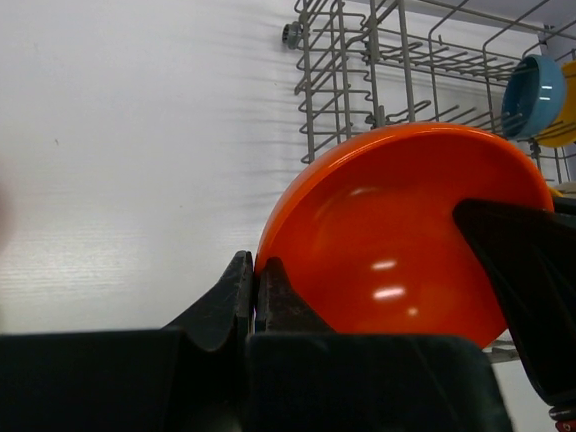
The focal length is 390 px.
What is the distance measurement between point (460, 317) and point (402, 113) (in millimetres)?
441

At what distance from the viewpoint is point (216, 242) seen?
0.462 m

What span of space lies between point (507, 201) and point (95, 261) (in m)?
0.394

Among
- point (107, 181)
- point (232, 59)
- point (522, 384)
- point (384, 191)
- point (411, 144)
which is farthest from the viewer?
point (522, 384)

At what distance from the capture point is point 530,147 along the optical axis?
25.12 inches

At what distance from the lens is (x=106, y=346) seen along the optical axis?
0.109ft

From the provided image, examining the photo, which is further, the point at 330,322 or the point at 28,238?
the point at 28,238

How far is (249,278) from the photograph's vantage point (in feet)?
0.381

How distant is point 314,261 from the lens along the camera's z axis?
17.2cm

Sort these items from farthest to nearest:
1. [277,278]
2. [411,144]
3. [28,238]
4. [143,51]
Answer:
1. [143,51]
2. [28,238]
3. [411,144]
4. [277,278]

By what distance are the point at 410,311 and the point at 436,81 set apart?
513 millimetres

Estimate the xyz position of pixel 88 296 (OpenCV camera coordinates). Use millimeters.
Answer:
(-210, 85, 403)

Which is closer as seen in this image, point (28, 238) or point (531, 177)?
point (531, 177)

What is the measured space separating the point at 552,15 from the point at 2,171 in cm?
81.9

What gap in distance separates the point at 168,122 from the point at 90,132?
87 millimetres

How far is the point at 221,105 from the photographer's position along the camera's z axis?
49.4cm

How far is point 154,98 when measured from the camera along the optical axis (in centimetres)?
46.5

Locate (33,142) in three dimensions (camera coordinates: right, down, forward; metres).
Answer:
(-0.274, -0.079, 0.410)

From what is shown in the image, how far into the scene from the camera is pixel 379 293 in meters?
0.182

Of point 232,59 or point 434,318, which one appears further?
point 232,59

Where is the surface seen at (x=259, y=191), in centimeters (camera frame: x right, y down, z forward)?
(-3.6, -3.1, 49.2)

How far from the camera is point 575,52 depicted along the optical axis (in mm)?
671

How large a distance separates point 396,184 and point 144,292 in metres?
0.342
